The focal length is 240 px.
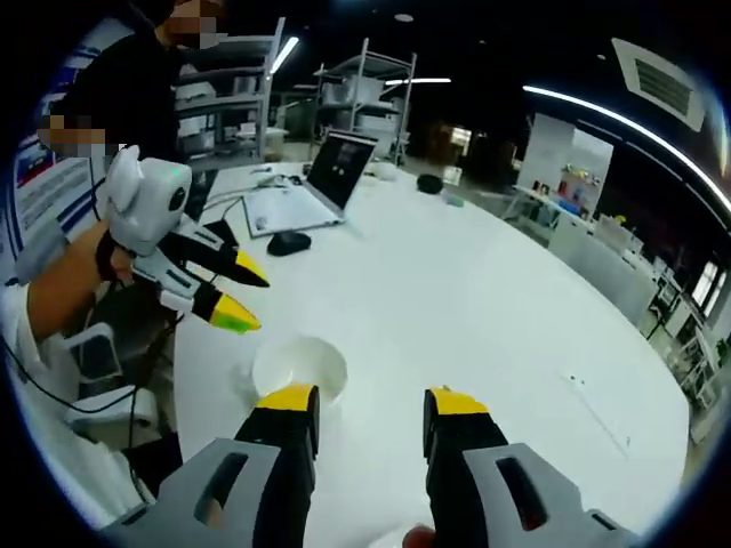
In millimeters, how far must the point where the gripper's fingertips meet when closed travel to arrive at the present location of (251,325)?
140

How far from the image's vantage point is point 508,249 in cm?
72.5

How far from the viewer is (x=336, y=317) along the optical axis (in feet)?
1.239

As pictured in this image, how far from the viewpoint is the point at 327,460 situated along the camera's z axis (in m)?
0.200

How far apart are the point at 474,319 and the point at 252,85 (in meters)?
3.466

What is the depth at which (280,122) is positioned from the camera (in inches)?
184.58

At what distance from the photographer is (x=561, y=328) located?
0.425 meters

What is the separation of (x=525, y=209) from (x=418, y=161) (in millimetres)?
2883

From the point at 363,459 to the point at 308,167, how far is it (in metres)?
1.311

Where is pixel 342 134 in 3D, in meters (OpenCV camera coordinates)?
(-0.096, -0.471, 0.701)

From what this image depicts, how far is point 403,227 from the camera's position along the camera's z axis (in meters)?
0.704

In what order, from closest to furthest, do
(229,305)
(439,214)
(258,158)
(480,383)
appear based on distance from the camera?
(229,305), (480,383), (439,214), (258,158)

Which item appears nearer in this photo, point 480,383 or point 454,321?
point 480,383

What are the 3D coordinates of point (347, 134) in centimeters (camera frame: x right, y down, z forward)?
(-7.3, -45.0, 67.0)

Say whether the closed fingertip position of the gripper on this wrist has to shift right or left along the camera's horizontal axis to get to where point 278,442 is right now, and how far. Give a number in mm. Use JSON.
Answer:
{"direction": "left", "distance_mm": 41}

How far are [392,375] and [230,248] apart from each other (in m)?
0.256

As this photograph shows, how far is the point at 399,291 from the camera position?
17.92 inches

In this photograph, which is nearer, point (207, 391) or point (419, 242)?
point (207, 391)

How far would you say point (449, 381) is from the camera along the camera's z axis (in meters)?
0.305

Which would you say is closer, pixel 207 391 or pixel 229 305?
pixel 229 305

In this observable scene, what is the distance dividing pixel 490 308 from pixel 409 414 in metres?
0.294

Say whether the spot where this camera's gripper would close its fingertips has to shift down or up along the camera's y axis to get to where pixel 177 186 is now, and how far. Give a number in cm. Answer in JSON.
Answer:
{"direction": "up", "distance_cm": 12.8}

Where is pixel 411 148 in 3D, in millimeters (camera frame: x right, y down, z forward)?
(988, -3077, 5227)

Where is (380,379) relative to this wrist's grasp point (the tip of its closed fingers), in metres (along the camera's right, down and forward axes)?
(0.002, 0.082, 0.171)

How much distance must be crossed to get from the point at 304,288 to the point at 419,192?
2.813 ft

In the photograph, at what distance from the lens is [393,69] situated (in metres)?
1.940

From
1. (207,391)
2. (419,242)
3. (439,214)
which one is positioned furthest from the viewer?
(439,214)
